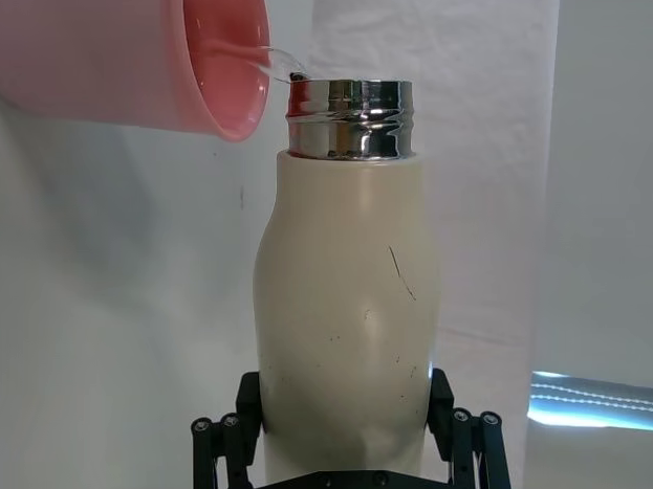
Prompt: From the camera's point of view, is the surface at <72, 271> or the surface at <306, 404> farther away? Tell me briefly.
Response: Looks like the surface at <72, 271>.

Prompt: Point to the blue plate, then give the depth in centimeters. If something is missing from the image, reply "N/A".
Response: N/A

